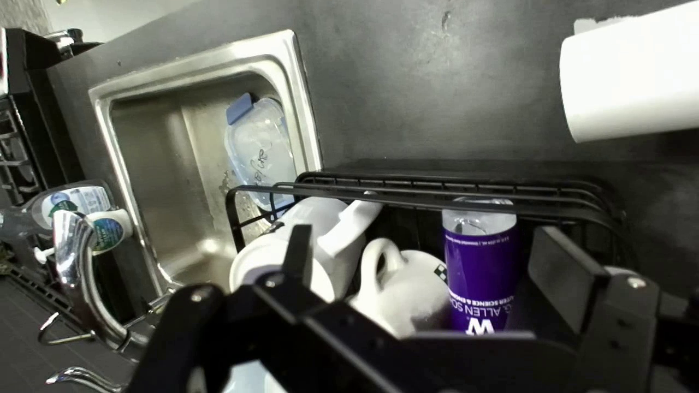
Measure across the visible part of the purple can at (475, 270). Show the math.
Physical span ~ 4.8 cm
Edges: (447, 272), (519, 268)
Span in the image = sqrt((519 - 447)**2 + (272 - 268)**2) = 72 px
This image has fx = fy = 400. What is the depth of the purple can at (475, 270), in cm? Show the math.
Distance from the camera = focal length * physical span / span in the image = 400 * 4.8 / 72 = 26.7 cm
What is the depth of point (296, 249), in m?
0.133
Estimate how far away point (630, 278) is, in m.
0.116
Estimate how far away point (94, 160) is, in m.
0.812
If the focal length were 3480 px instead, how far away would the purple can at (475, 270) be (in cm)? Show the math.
Distance from the camera = focal length * physical span / span in the image = 3480 * 4.8 / 72 = 232.0 cm
